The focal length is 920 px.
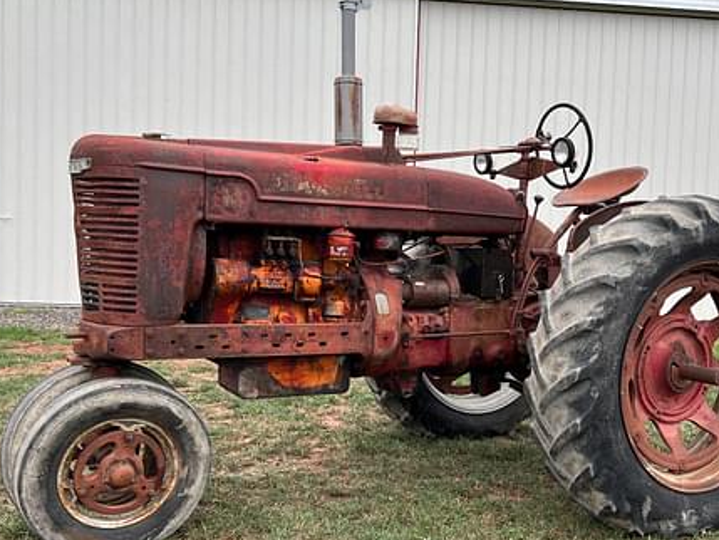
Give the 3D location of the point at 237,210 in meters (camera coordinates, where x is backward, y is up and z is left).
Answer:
(-3.45, 0.22, 0.45)

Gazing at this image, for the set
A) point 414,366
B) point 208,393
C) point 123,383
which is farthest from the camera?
point 208,393

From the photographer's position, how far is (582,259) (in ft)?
11.1

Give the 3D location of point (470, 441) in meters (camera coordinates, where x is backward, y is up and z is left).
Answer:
(-4.91, -0.93, -0.60)

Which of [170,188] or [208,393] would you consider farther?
[208,393]

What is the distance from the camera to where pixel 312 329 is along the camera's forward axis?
359cm

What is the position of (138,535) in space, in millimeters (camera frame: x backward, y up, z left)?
(-3187, -914, 759)

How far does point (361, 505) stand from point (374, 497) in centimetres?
16

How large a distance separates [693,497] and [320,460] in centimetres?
188

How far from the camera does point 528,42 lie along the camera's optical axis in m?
11.4

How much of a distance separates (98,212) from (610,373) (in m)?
1.91

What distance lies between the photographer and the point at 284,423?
5.34 metres

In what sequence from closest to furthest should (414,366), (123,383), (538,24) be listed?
(123,383)
(414,366)
(538,24)

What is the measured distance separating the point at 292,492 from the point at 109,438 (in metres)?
1.06

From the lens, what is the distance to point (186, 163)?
11.0 ft

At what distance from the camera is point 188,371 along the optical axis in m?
7.22

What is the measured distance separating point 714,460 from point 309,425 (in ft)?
7.85

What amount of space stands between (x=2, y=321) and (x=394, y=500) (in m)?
7.44

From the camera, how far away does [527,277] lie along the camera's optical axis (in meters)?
4.11

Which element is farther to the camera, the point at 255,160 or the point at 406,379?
the point at 406,379

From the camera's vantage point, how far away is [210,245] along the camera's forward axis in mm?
3549

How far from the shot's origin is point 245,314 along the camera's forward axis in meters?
3.60

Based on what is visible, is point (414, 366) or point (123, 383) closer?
point (123, 383)
